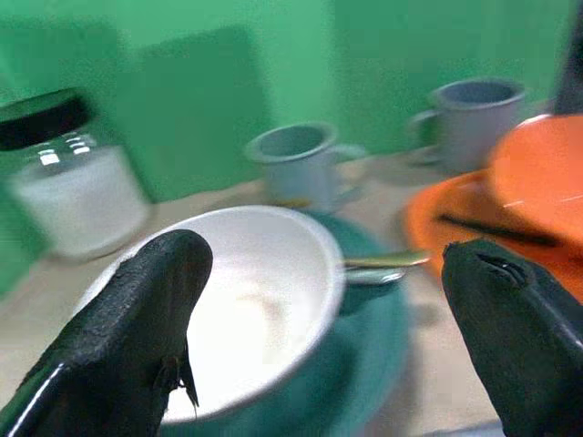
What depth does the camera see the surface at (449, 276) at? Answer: Approximately 3.8 inches
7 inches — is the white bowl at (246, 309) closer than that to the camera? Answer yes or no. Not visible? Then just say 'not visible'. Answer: No
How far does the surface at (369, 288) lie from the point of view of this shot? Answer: Approximately 10.2 inches
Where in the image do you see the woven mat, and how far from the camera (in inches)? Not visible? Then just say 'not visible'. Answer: not visible
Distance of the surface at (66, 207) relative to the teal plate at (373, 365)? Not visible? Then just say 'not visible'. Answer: Approximately 12.7 inches
